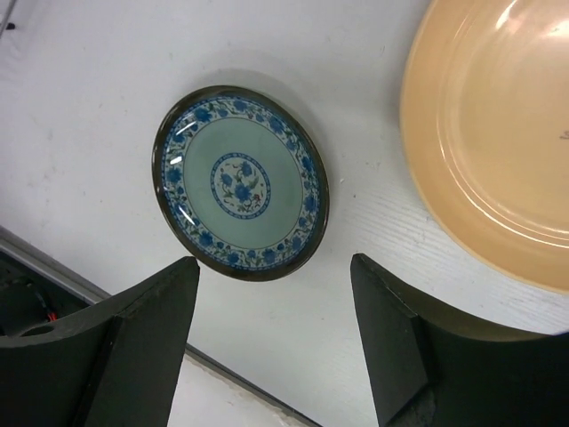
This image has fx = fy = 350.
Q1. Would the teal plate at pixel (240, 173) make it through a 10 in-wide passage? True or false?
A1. true

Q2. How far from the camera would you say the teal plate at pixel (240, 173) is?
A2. 10.5 in

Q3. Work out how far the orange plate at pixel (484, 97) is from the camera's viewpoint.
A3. 7.2 in

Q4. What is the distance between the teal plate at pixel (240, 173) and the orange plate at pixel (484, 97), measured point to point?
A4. 6.5 in

